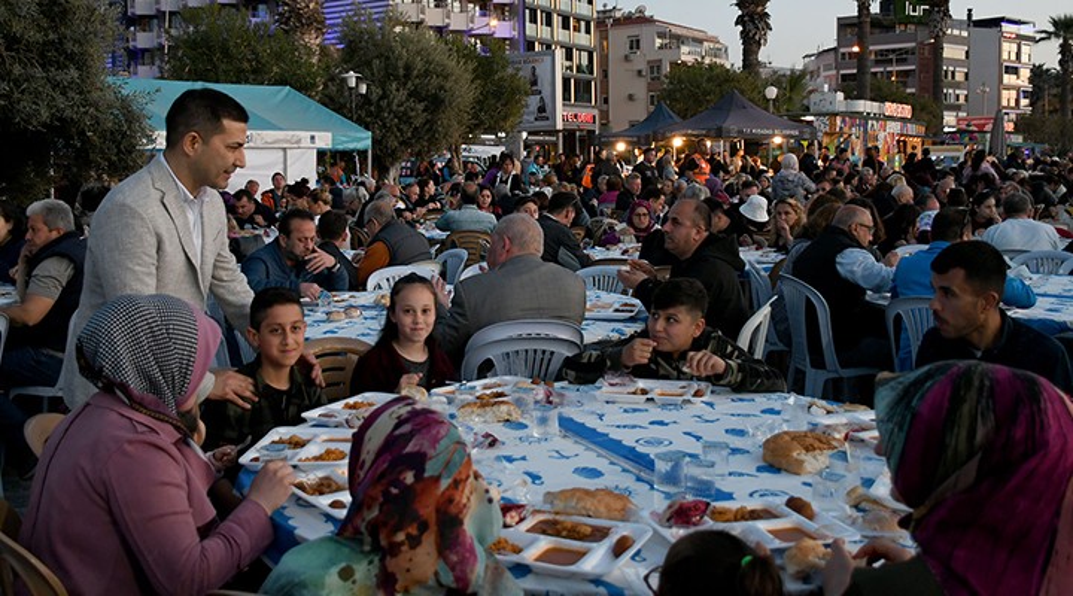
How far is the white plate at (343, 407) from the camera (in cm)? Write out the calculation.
Opposite edges: (305, 423), (397, 394)
Real size ≈ 37.6 cm
Apparent size = √((397 - 305)² + (423 - 394)²) = 96 px
Focal length ≈ 1020 px
Depth = focal length · real size / apparent size = 1020 · 37.6 / 96 = 399.5 cm
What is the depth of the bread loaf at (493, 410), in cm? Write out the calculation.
Opposite edges: (456, 411), (521, 411)
Real size ≈ 25.0 cm
Apparent size = 521 - 456 = 65 px
Depth = focal length · real size / apparent size = 1020 · 25.0 / 65 = 392.3 cm
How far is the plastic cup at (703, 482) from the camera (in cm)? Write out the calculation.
Opposite edges: (701, 458), (701, 499)
Real size ≈ 12.5 cm
Apparent size = 499 - 458 = 41 px
Depth = focal length · real size / apparent size = 1020 · 12.5 / 41 = 311.0 cm
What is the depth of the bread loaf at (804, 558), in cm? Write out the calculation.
Opposite edges: (784, 556), (829, 556)
Real size ≈ 10.9 cm
Apparent size = 829 - 784 = 45 px
Depth = focal length · real size / apparent size = 1020 · 10.9 / 45 = 247.1 cm
